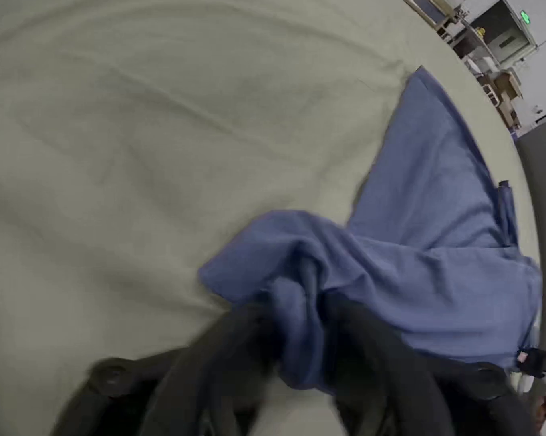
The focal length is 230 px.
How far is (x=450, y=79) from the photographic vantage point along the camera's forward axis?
36.9 centimetres

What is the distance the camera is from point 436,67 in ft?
1.12

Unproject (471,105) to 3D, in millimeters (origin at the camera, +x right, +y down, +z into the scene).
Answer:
(528, -290, 396)

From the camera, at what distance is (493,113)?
0.60m

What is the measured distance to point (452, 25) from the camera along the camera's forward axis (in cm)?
197.4

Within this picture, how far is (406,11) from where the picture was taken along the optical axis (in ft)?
1.57

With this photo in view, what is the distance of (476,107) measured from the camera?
1.375 ft

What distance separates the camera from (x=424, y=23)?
1.776ft

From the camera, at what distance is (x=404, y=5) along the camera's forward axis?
51.9cm

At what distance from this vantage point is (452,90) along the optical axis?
1.114 ft
